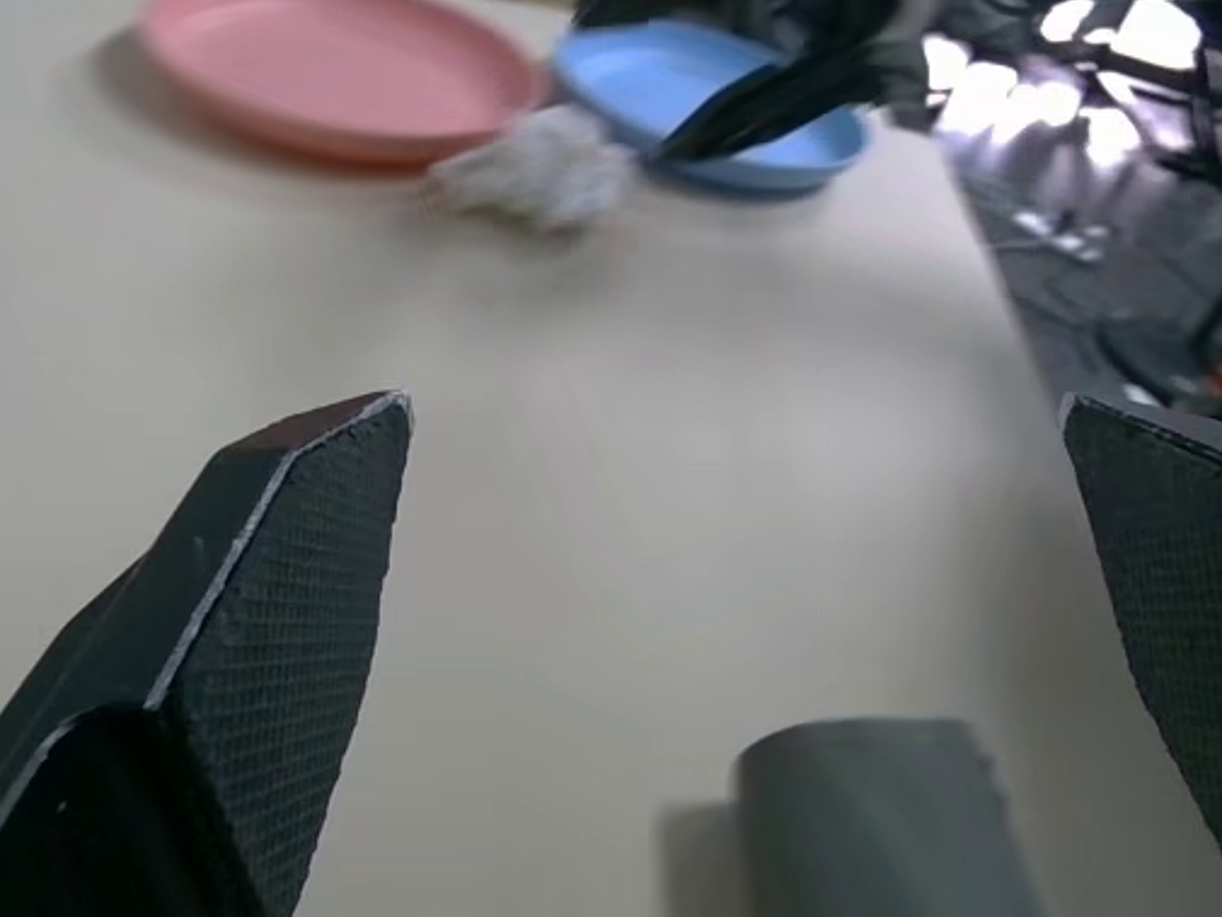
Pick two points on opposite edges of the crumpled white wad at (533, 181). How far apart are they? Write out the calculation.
Physical size ≈ 5.3 cm
Endpoints: (504, 130), (563, 233)
Apparent size = sqrt((563 - 504)^2 + (233 - 130)^2) = 119 px
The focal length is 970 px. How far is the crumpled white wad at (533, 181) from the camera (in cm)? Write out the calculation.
Depth = focal length * physical size / apparent size = 970 * 5.3 / 119 = 43.2 cm
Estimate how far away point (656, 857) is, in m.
0.215
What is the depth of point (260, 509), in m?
0.069
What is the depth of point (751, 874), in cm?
20.3
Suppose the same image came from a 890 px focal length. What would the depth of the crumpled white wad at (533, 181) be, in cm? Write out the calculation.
Depth = focal length * physical size / apparent size = 890 * 5.3 / 119 = 39.6 cm
